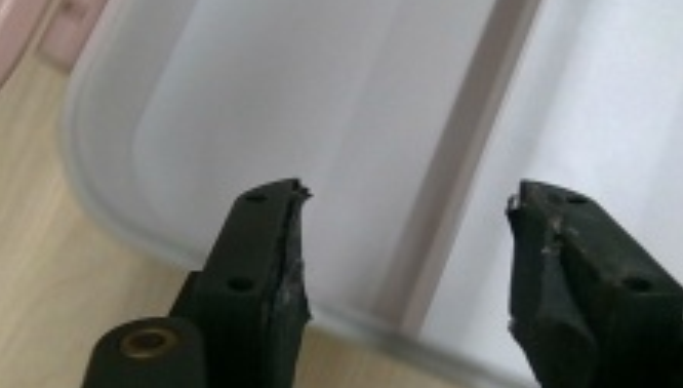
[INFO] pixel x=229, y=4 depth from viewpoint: 164 millimeters
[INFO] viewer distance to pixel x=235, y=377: 76 millimeters
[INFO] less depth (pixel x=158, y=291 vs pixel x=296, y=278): pixel x=296, y=278
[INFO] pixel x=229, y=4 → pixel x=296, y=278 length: 94 millimeters
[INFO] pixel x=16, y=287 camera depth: 250 millimeters
